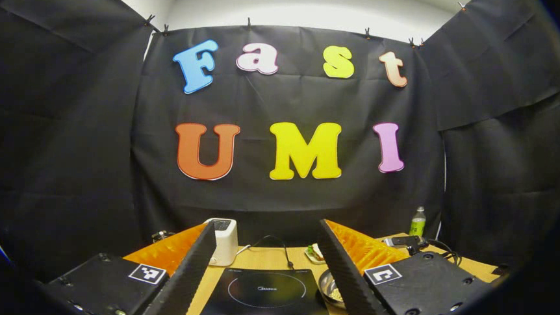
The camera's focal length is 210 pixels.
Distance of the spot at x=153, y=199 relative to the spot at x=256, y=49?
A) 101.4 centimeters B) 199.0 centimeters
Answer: A
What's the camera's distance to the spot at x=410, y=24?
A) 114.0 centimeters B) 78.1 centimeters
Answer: A
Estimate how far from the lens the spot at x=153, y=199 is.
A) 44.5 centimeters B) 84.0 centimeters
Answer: B
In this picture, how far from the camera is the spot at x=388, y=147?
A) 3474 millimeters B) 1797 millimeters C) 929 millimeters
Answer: C
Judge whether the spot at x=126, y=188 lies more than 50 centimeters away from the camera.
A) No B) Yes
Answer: B
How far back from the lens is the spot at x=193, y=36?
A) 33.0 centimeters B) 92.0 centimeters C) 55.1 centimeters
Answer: B
